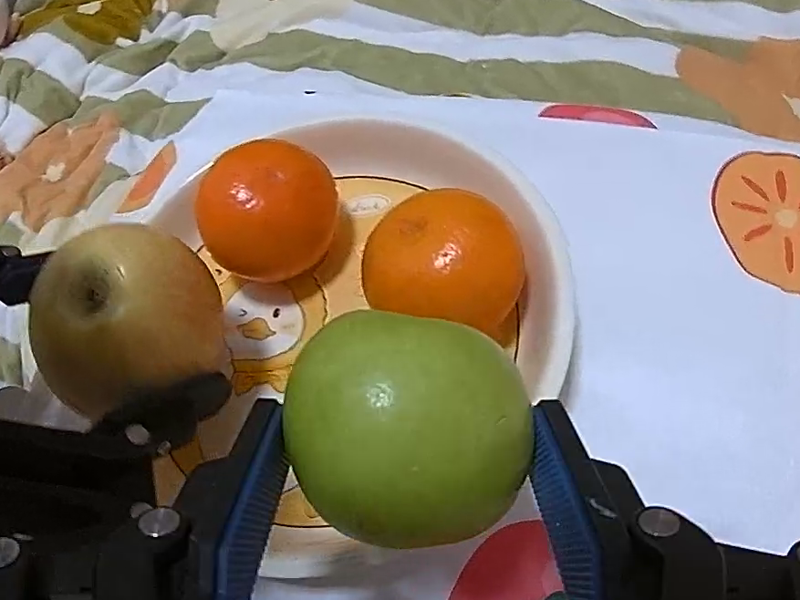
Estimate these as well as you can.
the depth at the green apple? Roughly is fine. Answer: 96 mm
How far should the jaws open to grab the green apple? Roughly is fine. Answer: 49 mm
